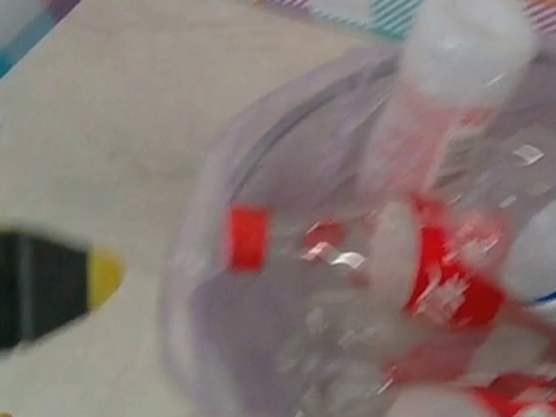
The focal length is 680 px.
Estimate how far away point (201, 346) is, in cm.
28.5
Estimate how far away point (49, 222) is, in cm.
70.3
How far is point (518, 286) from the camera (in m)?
0.280
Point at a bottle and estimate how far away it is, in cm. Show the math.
Position in the image: (466, 57)
Endpoints: (394, 86), (490, 122)
Apparent size = √((490 − 394)² + (122 − 86)²) = 103 px
Physical size ≈ 4.7 cm
Depth = focal length × physical size ÷ apparent size = 680 × 4.7 ÷ 103 = 31.0 cm
